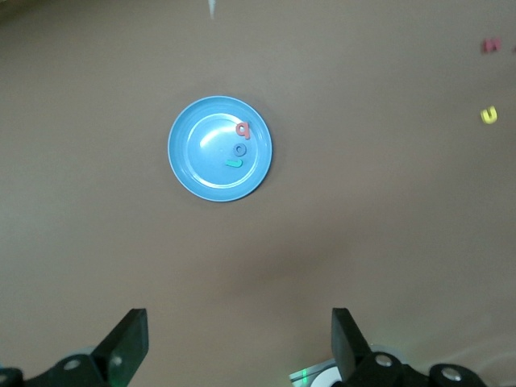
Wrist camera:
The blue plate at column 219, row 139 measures 20 centimeters across.
